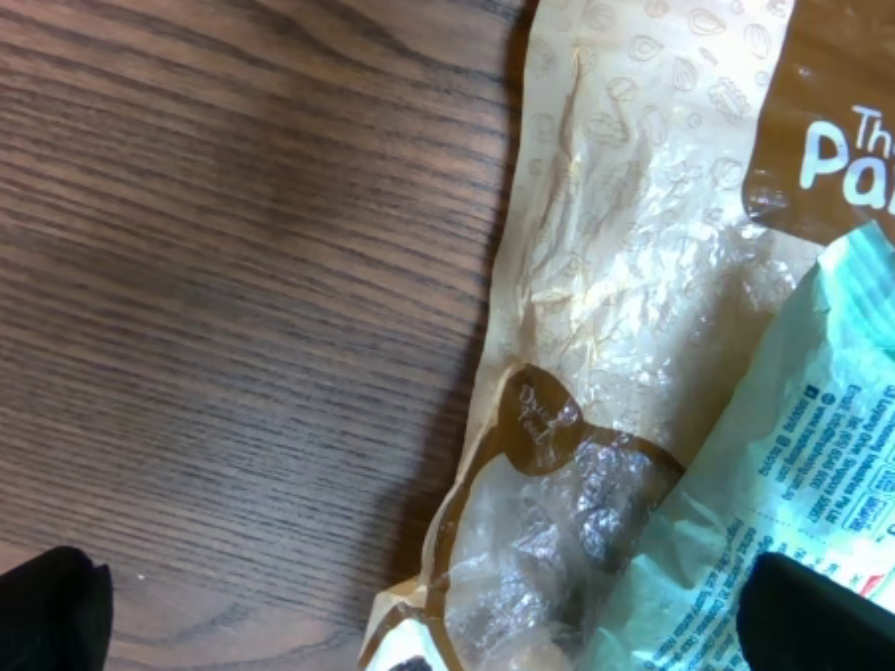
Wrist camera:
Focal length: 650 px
The gap from the gripper tips to the brown Pantree snack bag seen at (747, 126) is around 4 inches.
The range from the camera to the teal wipes packet seen at (866, 439) is 4 inches.
